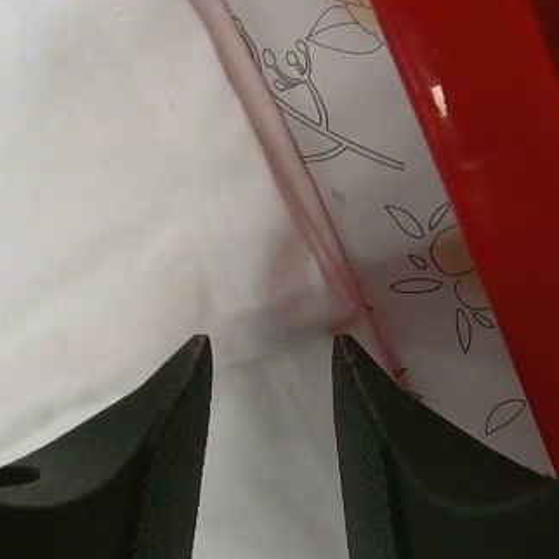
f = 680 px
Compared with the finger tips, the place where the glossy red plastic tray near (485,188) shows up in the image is higher.
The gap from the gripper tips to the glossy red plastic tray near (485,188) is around 8.7 centimeters.
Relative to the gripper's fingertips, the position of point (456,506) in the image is lower.
